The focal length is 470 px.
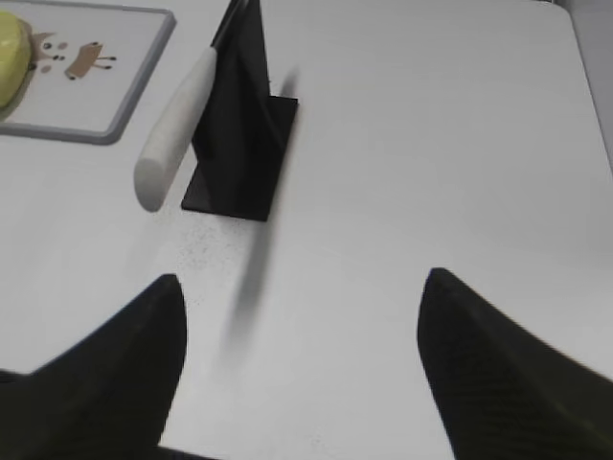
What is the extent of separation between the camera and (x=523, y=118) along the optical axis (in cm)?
47.9

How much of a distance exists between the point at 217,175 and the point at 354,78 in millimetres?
224

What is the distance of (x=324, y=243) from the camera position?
40.1cm

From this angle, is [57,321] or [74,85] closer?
[57,321]

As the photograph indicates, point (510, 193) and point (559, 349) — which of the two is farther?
point (510, 193)

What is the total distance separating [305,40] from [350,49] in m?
0.055

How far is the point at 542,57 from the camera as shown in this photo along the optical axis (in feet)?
1.740

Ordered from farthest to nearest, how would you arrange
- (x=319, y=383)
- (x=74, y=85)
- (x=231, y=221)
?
(x=74, y=85) → (x=231, y=221) → (x=319, y=383)

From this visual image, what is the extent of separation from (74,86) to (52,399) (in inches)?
20.13

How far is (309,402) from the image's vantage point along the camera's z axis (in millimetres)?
329

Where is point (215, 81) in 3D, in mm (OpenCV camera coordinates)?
(-66, -92, 331)

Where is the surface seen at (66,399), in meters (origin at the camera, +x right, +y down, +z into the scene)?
(-0.036, 0.027, 0.070)

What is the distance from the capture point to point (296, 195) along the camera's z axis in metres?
0.429

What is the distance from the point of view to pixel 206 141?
33.6 cm

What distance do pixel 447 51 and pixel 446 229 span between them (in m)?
0.241

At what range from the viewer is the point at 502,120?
47.7 cm

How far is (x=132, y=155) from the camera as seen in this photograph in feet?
1.507

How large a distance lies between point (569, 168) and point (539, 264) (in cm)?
11.4

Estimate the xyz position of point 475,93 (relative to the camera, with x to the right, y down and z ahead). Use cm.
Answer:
(17.7, -12.6, 50.0)

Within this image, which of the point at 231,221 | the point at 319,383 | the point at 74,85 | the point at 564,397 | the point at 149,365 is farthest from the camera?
the point at 74,85

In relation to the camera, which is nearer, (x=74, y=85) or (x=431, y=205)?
(x=431, y=205)

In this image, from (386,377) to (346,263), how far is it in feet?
0.311

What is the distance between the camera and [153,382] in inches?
3.80
